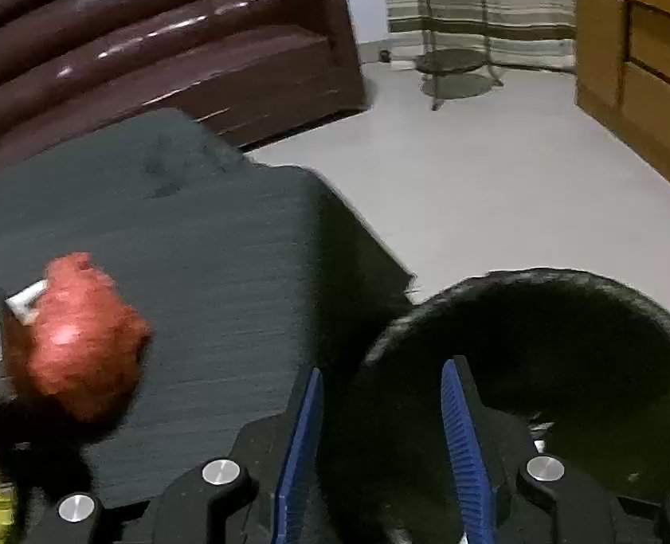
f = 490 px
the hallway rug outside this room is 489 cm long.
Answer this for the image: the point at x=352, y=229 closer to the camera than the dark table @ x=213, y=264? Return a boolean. False
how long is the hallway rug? 489 cm
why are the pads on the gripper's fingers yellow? they're not yellow, they're blue
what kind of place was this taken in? indoors, looks like a living room
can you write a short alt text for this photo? a robot gripper with two fingers reaches out near a crumpled object and a round container in a room.
